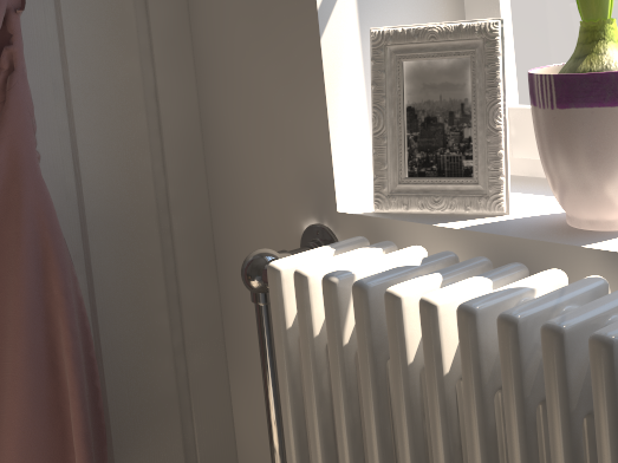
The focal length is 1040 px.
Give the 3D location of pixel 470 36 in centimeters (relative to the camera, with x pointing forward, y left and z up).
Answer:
(119, -19, 23)

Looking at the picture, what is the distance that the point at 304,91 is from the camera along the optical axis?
51.6 inches

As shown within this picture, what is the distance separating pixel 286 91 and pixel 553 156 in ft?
1.32

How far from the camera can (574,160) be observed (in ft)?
3.44

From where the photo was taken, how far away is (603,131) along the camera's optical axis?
40.3 inches

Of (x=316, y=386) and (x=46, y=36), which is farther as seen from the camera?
(x=46, y=36)

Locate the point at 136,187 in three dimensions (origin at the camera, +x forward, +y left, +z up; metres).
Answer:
(1.46, 0.24, 0.06)

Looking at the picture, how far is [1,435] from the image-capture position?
1.39 m

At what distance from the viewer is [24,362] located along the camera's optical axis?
1364 mm

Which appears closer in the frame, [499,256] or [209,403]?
[499,256]

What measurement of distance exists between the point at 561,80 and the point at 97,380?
74cm

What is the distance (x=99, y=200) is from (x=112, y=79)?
0.16 m

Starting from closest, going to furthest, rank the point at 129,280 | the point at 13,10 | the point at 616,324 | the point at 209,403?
the point at 616,324, the point at 13,10, the point at 129,280, the point at 209,403

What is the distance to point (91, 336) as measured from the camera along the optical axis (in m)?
1.41

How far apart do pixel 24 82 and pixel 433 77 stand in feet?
1.69

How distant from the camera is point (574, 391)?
0.87 metres

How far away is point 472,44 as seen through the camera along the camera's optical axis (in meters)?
1.20

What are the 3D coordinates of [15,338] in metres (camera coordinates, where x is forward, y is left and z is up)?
(1.36, 0.37, -0.13)

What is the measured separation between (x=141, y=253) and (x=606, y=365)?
0.80 metres

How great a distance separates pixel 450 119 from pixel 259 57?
0.97 feet

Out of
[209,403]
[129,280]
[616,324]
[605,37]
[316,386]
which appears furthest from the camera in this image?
[209,403]

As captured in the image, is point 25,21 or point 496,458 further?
point 25,21

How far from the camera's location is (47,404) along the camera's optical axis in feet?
4.57
